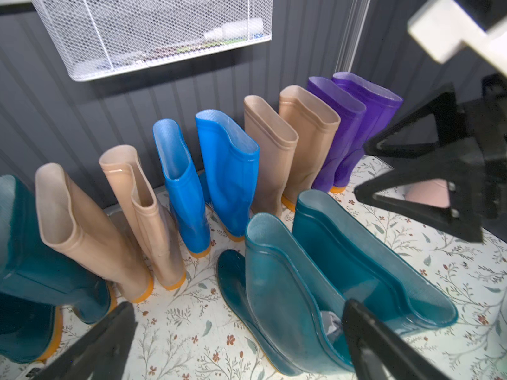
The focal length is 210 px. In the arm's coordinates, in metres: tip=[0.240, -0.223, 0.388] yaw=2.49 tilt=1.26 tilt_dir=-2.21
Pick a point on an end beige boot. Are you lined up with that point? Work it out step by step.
End beige boot: at (272, 132)
Spot straight below the gripper: (244, 357)
Gap right in the image ≈ 0.057 m
Gap up in the image ≈ 0.296 m
Image right, in the arm's axes = (cos(yaw), sin(yaw)) = (cos(2.49), sin(2.49)) = (-0.795, 0.606)
Image up, in the arm's axes = (-sin(yaw), cos(yaw)) = (-0.606, -0.795)
Move = gap right × image right + gap up × image up = 0.057 × (-0.795, 0.606) + 0.296 × (-0.606, -0.795) = (-0.225, -0.201) m
Target = tip + move = (0.240, -0.223) + (-0.225, -0.201) = (0.015, -0.424) m
Length of the move = √((-0.225)² + (-0.201)²) = 0.302 m
Lined up (within 0.02 m)? 0.302 ≥ 0.02, so no
